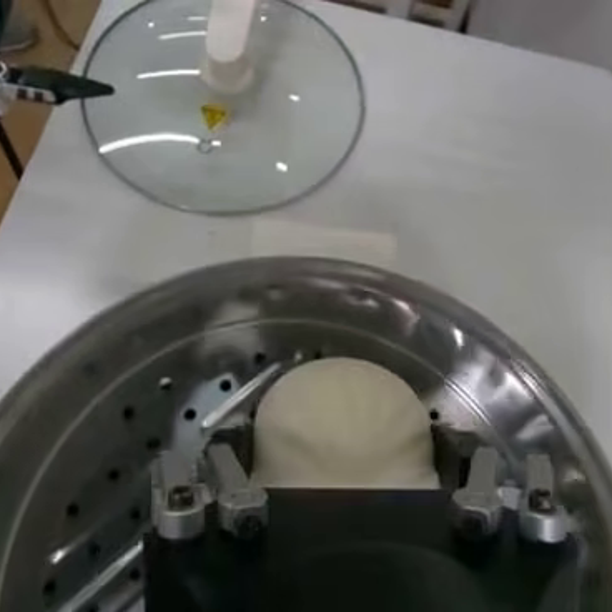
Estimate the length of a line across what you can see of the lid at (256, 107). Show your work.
True size ≈ 27.7 cm
Opposite edges: (83, 107), (363, 107)
Size in pixels = 363 - 83 = 280 px
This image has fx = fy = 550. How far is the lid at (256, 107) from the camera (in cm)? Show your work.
Depth = focal length · true size / size in pixels = 550 · 27.7 / 280 = 54.4 cm
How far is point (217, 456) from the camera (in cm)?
17.4
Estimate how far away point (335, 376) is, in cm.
23.5
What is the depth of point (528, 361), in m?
0.255
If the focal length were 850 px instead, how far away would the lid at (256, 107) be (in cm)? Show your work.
Depth = focal length · true size / size in pixels = 850 · 27.7 / 280 = 84.1 cm
